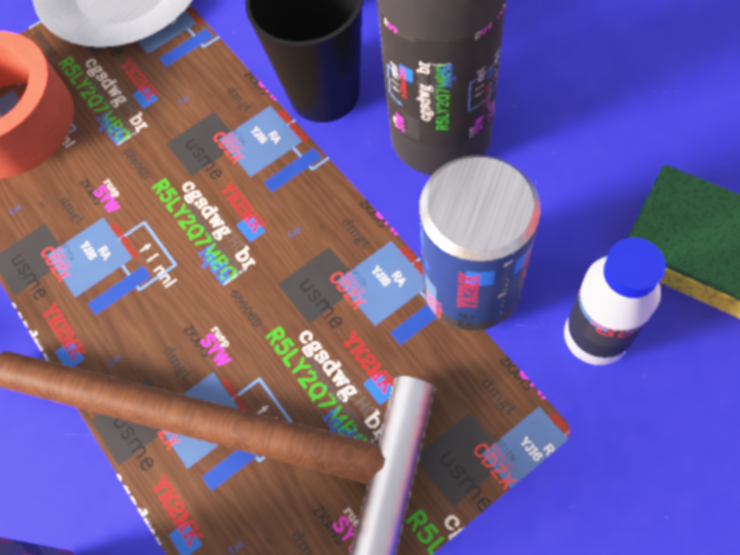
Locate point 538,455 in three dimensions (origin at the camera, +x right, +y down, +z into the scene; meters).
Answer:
(0.105, 0.111, 0.500)

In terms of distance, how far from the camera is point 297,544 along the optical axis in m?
0.490

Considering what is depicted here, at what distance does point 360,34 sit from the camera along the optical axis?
1.785 feet

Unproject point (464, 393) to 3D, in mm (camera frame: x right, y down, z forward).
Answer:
(62, 75, 519)

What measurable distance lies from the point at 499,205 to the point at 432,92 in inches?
3.92

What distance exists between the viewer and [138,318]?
0.558m

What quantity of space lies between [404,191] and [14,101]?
1.082 feet

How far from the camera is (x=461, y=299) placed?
18.95 inches

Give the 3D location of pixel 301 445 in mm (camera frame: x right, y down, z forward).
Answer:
(-42, 102, 488)

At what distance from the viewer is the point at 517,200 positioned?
43.4cm

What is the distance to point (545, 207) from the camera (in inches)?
22.32

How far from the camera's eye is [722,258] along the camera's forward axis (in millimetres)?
509

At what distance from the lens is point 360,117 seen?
0.609 metres

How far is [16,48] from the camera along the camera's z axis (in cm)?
60.1
